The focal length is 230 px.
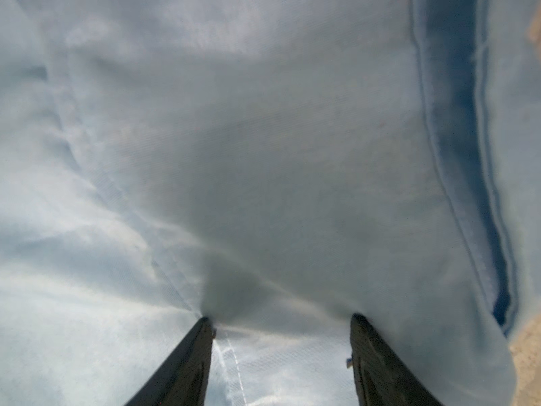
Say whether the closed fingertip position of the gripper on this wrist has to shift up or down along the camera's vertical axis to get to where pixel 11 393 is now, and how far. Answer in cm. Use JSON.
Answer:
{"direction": "down", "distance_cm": 2.7}

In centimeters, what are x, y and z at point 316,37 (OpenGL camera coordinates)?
(1.5, 4.9, -7.1)

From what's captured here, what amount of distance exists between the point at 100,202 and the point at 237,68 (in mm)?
67

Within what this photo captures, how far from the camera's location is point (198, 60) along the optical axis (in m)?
0.08

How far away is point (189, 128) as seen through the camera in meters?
0.08

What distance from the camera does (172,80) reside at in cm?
7.7

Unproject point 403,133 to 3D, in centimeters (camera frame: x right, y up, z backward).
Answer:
(4.8, 2.3, -7.9)

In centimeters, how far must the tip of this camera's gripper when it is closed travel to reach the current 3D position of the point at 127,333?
6.3

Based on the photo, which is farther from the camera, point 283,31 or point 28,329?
point 28,329

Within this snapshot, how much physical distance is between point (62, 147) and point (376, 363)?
125 mm

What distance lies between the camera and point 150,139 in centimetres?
8.2

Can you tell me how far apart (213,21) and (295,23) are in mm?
25

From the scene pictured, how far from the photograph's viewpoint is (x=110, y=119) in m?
0.08

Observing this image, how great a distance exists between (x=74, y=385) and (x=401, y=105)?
170 millimetres

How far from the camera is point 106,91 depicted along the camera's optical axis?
77mm

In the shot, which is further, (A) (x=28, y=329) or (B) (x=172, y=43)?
(A) (x=28, y=329)

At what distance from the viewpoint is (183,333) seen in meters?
0.10

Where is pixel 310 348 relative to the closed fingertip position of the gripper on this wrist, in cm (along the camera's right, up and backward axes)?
(1.4, -0.8, 0.0)

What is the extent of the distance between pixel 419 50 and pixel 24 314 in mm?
175

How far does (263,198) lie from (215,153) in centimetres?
2.4

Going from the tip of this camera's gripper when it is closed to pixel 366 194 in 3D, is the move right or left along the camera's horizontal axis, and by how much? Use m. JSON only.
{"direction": "right", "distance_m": 0.034}

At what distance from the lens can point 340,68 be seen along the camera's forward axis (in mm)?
75

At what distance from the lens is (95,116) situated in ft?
0.26

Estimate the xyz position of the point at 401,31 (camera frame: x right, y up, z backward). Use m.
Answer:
(0.041, 0.050, -0.069)
